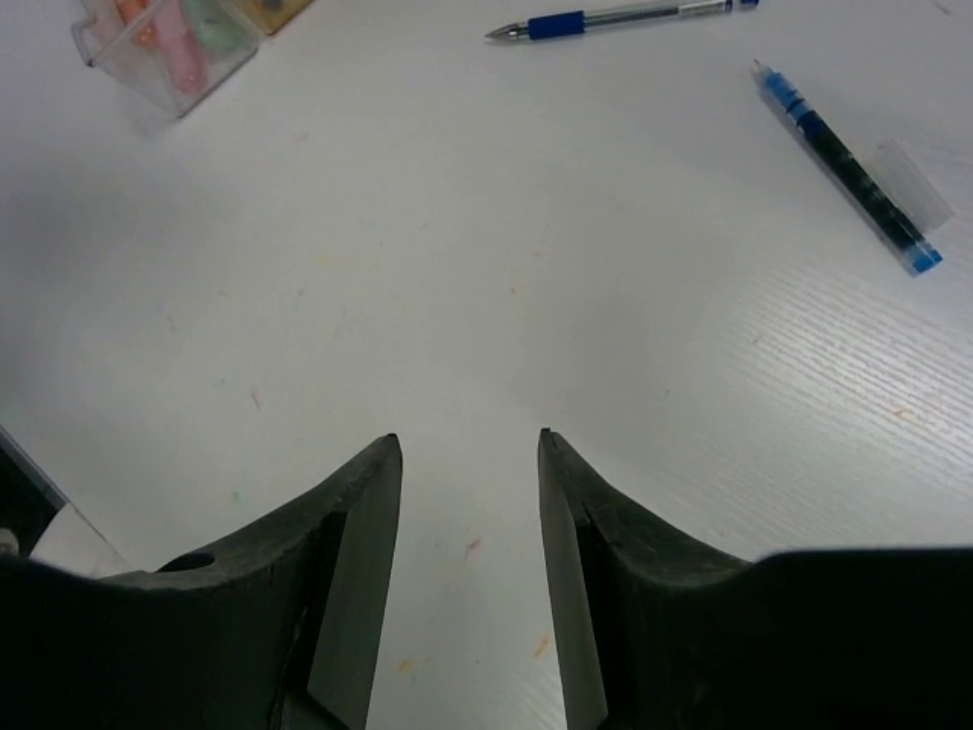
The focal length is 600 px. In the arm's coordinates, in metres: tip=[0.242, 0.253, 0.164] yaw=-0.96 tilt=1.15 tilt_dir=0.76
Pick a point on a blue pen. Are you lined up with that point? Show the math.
Blue pen: pixel (903, 234)
Where the gripper would land, going straight down: (572, 480)
Error right in the image ≈ 0.144 m
Error up in the image ≈ 0.093 m
Image right, in the arm's axes = (cos(yaw), sin(yaw)) = (cos(-0.96), sin(-0.96)) = (0.574, -0.819)
Image up, in the arm's axes = (-sin(yaw), cos(yaw)) = (0.819, 0.574)
Move = error right × image right + error up × image up = 0.144 × (0.574, -0.819) + 0.093 × (0.819, 0.574) = (0.159, -0.065) m
Target = tip + move = (0.242, 0.253) + (0.159, -0.065) = (0.401, 0.188) m
Length of the move = √(0.159² + (-0.065)²) = 0.172 m
Lined up (within 0.02 m)? 0.172 ≥ 0.02, so no
